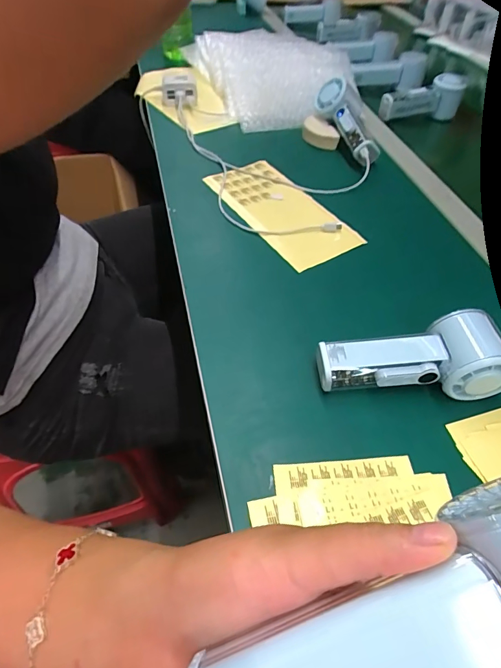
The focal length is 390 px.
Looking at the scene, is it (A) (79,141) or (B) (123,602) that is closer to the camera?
(B) (123,602)

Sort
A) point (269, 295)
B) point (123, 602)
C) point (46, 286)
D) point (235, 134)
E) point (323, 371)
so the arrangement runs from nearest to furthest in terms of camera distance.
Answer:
point (123, 602) < point (323, 371) < point (269, 295) < point (46, 286) < point (235, 134)

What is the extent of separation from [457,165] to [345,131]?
937mm

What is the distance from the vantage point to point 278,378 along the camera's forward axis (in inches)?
13.50

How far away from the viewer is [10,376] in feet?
1.398

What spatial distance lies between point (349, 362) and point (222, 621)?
0.217 metres

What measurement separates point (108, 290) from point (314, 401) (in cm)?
34.8

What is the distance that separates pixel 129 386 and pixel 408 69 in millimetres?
791

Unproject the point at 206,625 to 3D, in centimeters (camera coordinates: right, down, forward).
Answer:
(-1.5, 10.1, 13.4)

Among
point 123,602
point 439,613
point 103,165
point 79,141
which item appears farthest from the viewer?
point 79,141

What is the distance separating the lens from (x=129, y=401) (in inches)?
19.29

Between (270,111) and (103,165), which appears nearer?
(270,111)

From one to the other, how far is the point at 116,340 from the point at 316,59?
601mm

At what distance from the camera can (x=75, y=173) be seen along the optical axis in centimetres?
106.9

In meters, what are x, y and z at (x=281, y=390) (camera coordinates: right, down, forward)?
(0.026, 0.049, 0.333)

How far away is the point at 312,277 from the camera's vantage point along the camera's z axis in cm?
42.7

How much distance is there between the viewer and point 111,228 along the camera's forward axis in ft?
2.094

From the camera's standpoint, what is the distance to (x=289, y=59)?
685mm

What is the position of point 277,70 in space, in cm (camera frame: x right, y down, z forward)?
(4.6, -45.1, 66.6)

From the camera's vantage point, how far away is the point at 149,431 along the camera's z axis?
0.506 meters

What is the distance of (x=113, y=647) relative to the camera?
14.7 cm

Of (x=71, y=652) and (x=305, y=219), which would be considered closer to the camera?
(x=71, y=652)

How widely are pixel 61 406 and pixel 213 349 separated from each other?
0.229 m
